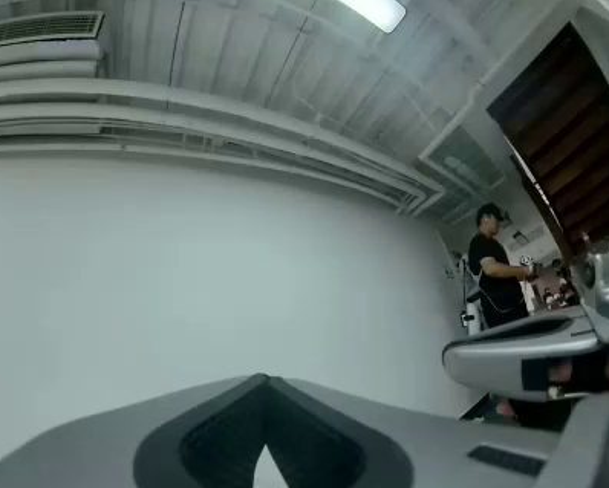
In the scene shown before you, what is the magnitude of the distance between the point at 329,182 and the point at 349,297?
118.6 cm

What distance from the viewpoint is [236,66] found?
133.5cm

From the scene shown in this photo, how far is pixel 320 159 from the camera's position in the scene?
1794mm

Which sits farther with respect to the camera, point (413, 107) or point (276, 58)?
point (413, 107)

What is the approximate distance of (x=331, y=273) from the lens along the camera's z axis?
161.8 centimetres

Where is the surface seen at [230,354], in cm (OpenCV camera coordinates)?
(-34.6, 53.2, 99.0)

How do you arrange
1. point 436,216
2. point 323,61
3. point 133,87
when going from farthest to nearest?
1. point 436,216
2. point 323,61
3. point 133,87

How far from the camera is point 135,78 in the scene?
44.88 inches

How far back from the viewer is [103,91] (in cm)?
86.7

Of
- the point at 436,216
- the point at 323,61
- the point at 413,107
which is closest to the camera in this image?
the point at 323,61

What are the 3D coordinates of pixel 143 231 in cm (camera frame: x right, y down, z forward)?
(-87.4, -8.5, 107.1)

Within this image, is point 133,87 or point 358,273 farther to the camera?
point 358,273

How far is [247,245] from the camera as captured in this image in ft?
4.53

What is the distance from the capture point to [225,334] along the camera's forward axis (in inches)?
40.53

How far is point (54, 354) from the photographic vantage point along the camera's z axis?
55.4 centimetres

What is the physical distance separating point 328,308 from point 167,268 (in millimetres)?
987

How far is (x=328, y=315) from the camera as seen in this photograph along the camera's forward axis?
4.625 ft

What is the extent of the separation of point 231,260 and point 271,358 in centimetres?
58.8

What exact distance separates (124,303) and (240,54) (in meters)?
1.66

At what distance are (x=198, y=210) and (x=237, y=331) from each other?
784 mm

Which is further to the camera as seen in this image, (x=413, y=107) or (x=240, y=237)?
(x=413, y=107)

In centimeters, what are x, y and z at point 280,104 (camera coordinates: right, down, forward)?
(-15.2, -108.6, 167.1)

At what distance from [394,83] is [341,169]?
33.36 inches
